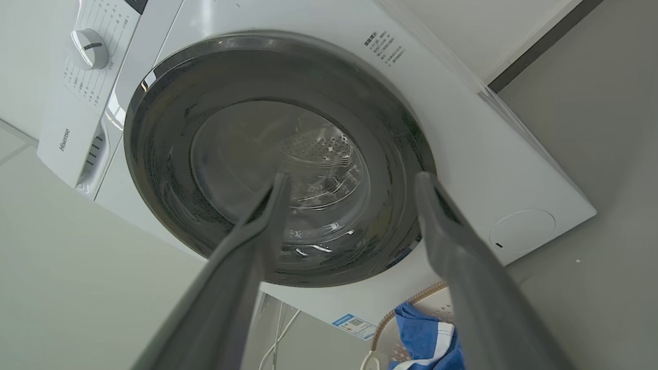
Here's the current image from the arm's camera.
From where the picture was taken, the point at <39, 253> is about 116.7 cm away.
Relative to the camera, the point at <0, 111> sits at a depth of 128.3 cm.
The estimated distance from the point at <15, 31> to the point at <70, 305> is 94.5 cm.
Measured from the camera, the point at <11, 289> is 106.5 cm away.
